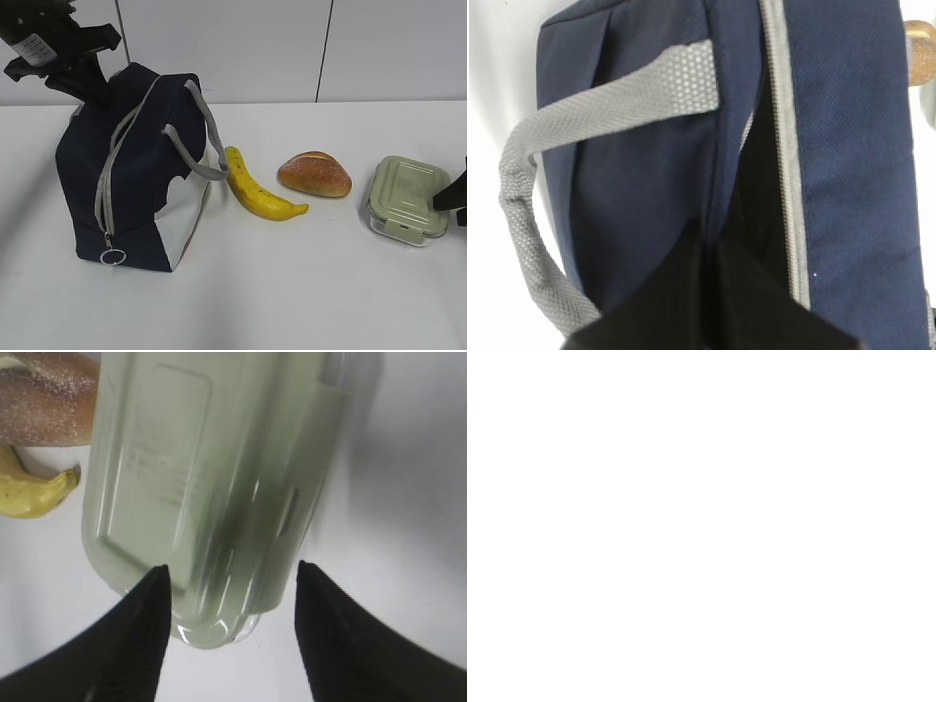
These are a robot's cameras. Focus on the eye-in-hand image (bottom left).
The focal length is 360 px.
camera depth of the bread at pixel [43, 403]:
20.5 cm
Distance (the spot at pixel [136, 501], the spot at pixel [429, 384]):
13.0 cm
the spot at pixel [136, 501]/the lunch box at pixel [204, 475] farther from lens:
the spot at pixel [136, 501]
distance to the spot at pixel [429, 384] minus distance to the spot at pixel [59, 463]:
-14.8 cm
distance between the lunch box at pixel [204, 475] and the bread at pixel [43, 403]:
12.8 cm
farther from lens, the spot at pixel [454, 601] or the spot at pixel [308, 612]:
the spot at pixel [454, 601]
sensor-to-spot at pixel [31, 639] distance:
36.3 cm
